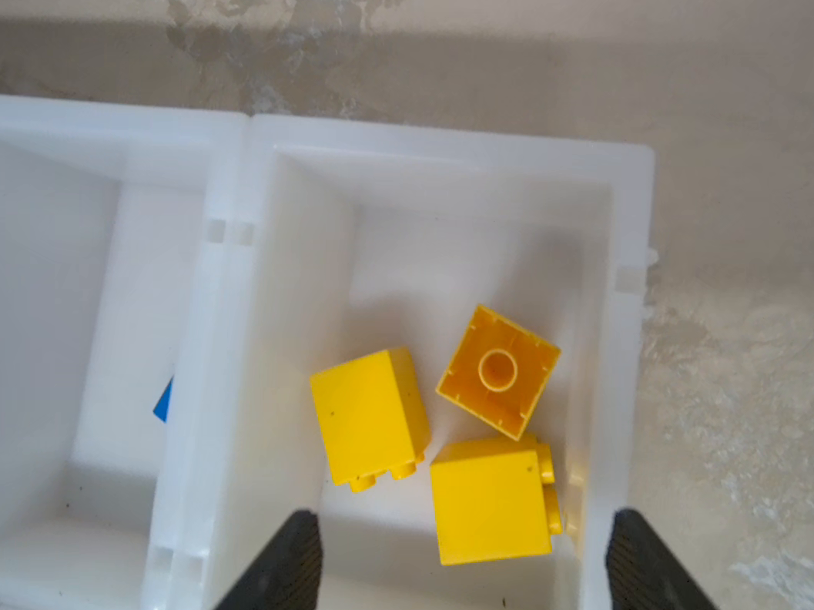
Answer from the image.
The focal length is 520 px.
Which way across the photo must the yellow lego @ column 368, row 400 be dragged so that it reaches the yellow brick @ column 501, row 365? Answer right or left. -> Right.
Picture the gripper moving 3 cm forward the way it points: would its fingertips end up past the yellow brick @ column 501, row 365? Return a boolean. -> False
